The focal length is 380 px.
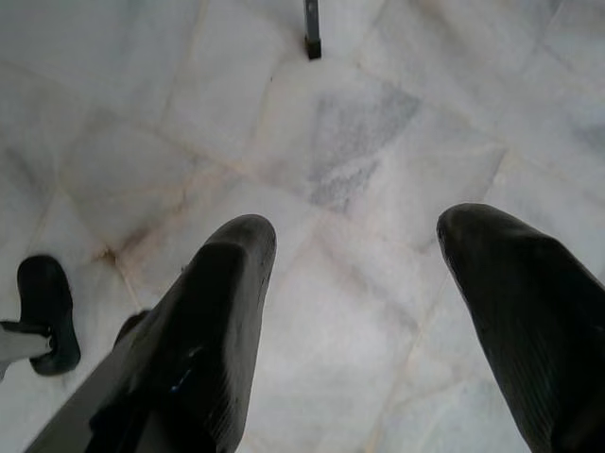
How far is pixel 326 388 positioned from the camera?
64.8cm

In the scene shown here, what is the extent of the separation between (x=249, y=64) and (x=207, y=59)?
7.0cm

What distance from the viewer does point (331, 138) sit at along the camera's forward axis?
2.132 feet

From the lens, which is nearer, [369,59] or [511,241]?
[511,241]

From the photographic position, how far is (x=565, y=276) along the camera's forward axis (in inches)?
2.51

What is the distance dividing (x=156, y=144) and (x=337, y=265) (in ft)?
1.20

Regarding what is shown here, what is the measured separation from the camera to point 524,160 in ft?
2.22

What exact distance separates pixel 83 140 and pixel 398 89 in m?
0.54

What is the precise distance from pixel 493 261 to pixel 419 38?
0.69 meters

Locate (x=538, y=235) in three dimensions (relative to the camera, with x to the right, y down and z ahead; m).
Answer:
(0.046, 0.002, 0.074)

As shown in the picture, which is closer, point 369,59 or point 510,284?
point 510,284

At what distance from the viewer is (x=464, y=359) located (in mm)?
669

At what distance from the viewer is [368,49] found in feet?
2.15

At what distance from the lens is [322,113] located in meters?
0.65

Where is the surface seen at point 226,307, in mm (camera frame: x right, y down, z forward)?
(-13, 14, 61)

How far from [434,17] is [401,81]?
0.13 m

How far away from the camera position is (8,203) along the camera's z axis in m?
0.61

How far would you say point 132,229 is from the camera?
625 millimetres

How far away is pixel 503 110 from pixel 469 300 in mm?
702

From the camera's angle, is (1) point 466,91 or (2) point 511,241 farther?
(1) point 466,91

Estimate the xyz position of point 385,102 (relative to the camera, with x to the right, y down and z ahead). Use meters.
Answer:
(0.140, -0.209, 0.657)
